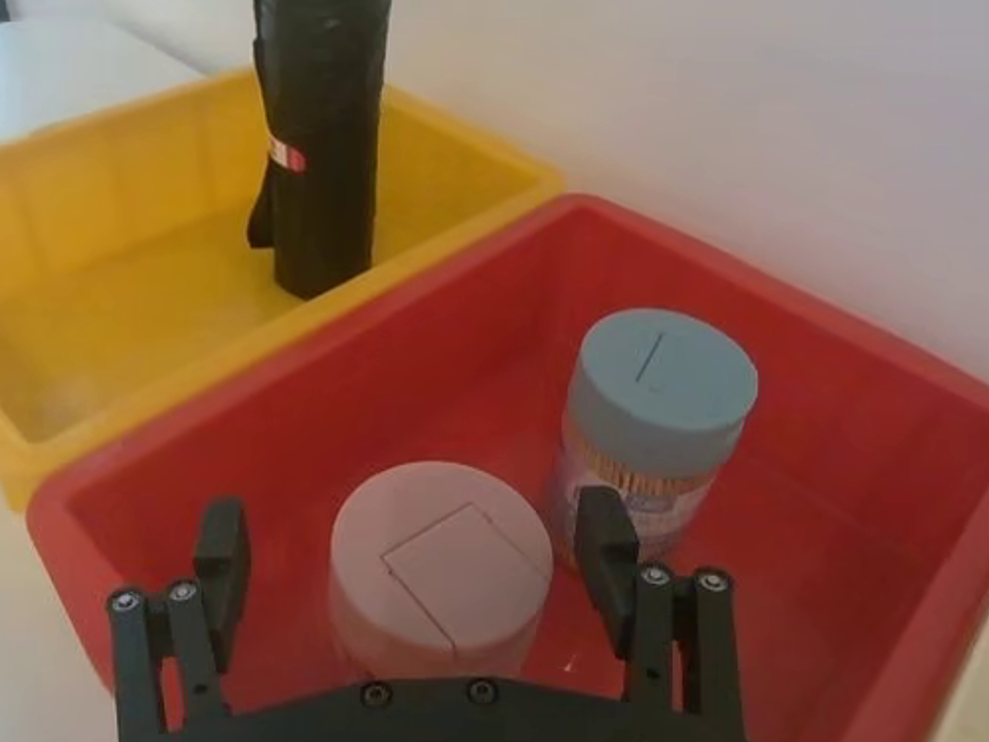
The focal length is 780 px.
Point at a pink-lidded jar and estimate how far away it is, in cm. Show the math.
Pixel: (440, 564)
Edges: (329, 567), (552, 567)
Apparent size = 552 - 329 = 223 px
True size: about 4.6 cm
Depth = focal length * true size / apparent size = 780 * 4.6 / 223 = 16.1 cm
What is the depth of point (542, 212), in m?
0.30
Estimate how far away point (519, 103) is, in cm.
37.1
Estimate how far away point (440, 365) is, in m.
0.29
